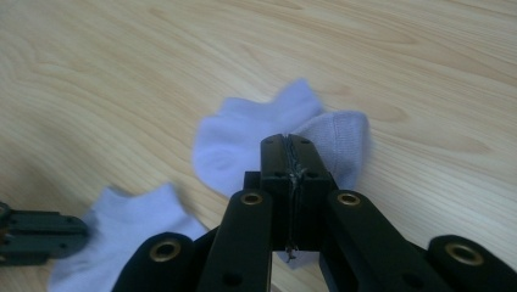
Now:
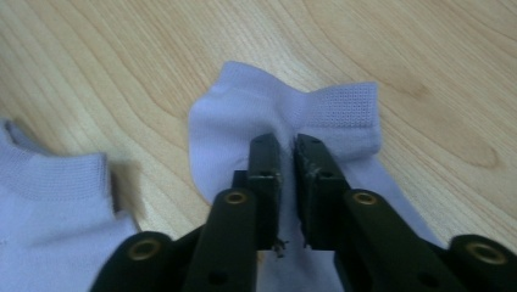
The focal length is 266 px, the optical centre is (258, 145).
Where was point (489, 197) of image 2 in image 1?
[406, 137]
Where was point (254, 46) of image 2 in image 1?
[238, 98]
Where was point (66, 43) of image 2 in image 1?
[129, 132]
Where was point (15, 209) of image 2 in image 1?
[128, 231]
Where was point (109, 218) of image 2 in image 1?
[183, 216]
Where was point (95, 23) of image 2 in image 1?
[142, 115]
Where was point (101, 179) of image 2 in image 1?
[173, 196]
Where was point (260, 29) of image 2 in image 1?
[238, 87]
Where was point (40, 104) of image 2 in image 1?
[124, 170]
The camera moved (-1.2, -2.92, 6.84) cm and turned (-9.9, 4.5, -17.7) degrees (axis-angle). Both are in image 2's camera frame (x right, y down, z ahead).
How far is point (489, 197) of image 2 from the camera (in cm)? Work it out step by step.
Match in image 1: (406, 137)
Lens distortion: small
Without the rotation = (406, 137) rotated by (9.9, -4.5, 17.7) degrees = (383, 133)
Disparity in x = 383 − 489 = -106 px
Pixels from centre = 383 − 258 = 125 px
Depth = (focal length × move right − pixels from centre × move ahead) ÷ disparity = (266 × (-1.2) − 125 × 6.84) ÷ (-106) = (-319.2 − 855) ÷ (-106) = -1174.2 ÷ (-106) = 11.1 cm
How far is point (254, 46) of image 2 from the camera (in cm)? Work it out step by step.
Match in image 1: (238, 98)
Lens distortion: small
Without the rotation = (238, 98) rotated by (9.9, -4.5, 17.7) degrees = (239, 41)
Disparity in x = 239 − 254 = -15 px
Pixels from centre = 239 − 258 = -19 px
Depth = (focal length × move right − pixels from centre × move ahead) ÷ disparity = (266 × (-1.2) − (-19) × 6.84) ÷ (-15) = (-319.2 − (-129.96)) ÷ (-15) = -189.24 ÷ (-15) = 12.6 cm
